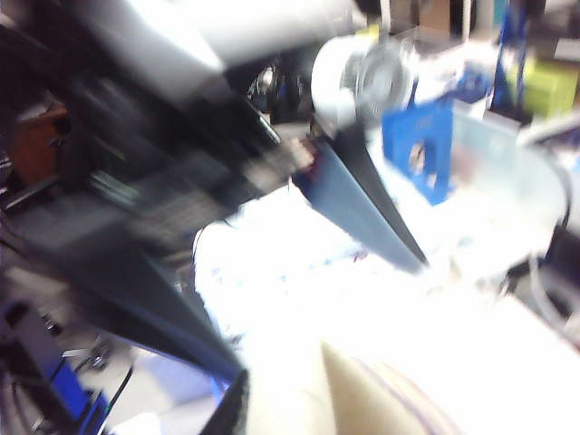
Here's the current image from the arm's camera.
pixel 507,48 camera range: 850mm
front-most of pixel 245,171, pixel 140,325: Pixel 140,325
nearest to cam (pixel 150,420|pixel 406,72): Pixel 150,420
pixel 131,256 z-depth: 143mm
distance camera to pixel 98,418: 541mm
